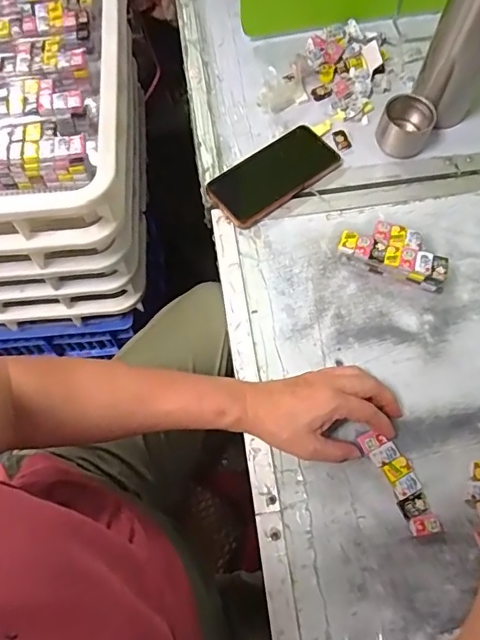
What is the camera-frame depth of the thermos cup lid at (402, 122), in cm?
62.9
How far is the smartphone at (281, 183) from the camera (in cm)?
62.3
